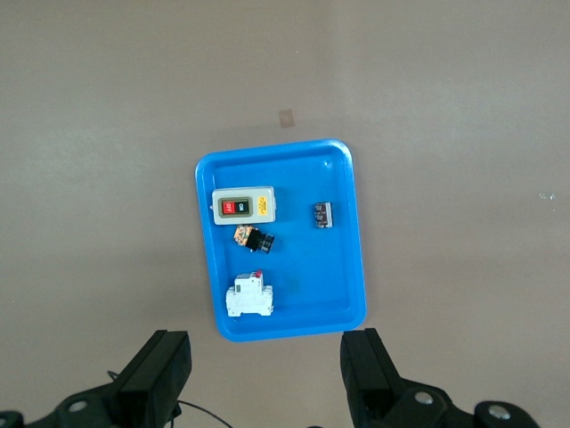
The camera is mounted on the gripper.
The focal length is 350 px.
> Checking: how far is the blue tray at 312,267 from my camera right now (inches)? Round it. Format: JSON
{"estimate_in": 24}
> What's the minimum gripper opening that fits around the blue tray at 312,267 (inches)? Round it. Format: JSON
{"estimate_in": 10}
